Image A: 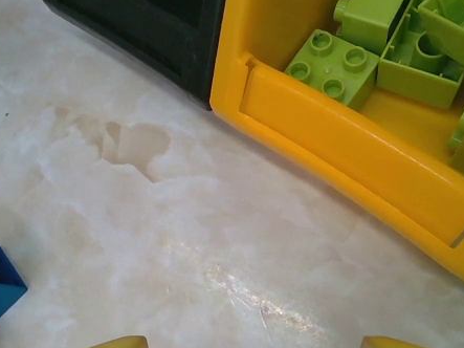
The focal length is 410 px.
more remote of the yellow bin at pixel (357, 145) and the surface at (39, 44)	The surface at (39, 44).
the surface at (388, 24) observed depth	15.7 centimetres.
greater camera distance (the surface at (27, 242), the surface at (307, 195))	The surface at (27, 242).
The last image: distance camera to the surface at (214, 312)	17.0 centimetres.
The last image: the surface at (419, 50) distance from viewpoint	15.8 centimetres.
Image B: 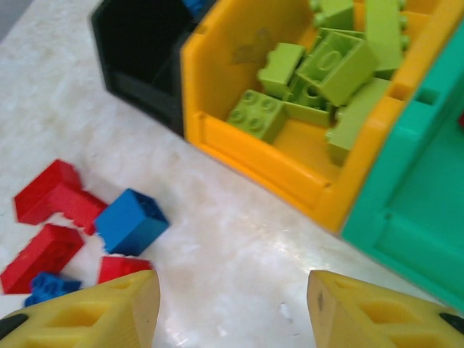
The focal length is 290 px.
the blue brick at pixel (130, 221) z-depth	20.2 centimetres.
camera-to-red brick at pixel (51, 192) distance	26.2 centimetres.
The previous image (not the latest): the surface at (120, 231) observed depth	19.6 centimetres.
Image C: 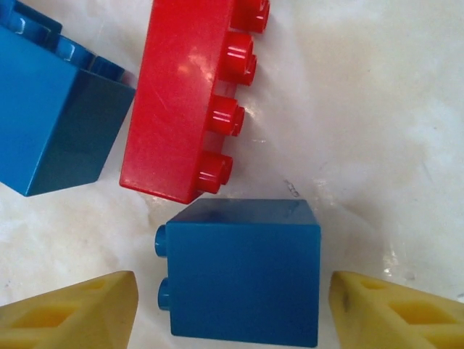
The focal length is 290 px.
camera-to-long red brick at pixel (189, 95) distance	6.8 centimetres.
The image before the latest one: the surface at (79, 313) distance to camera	7.0 centimetres.
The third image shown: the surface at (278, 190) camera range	9.8 centimetres.
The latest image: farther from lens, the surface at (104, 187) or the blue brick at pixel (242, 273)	The surface at (104, 187).
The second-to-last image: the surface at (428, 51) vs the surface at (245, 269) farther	The surface at (245, 269).
